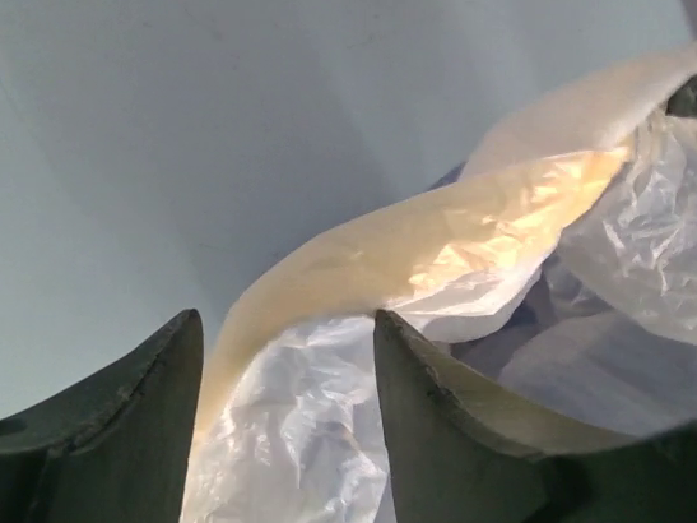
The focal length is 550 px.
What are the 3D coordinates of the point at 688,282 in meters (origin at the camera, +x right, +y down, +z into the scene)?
(0.137, 0.008, 0.236)

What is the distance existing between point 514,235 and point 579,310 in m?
0.160

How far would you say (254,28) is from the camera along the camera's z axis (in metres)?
0.451

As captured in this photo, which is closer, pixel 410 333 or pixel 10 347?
pixel 410 333

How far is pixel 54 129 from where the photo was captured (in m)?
0.394

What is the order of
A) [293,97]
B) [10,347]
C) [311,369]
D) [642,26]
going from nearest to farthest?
[311,369], [10,347], [293,97], [642,26]

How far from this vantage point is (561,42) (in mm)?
563

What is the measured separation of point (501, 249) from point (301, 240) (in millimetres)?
309

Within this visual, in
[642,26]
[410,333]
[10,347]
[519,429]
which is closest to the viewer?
[519,429]

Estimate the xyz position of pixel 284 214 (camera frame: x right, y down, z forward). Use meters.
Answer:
(-0.055, -0.039, 0.459)

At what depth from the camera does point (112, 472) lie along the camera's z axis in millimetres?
70

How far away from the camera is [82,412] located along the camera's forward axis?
7.7 cm

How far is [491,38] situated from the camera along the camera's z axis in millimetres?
534

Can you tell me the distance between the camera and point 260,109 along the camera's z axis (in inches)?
17.83

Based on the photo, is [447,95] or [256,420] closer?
[256,420]

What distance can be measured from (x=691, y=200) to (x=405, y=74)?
0.322 metres

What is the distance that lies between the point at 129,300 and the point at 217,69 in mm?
201

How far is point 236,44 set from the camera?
446 mm

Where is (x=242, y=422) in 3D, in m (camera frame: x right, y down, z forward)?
(-0.033, 0.050, 0.167)

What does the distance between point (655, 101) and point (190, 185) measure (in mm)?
333

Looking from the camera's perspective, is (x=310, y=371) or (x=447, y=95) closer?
(x=310, y=371)

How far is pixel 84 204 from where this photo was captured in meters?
0.402

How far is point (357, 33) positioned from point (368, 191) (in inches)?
5.54
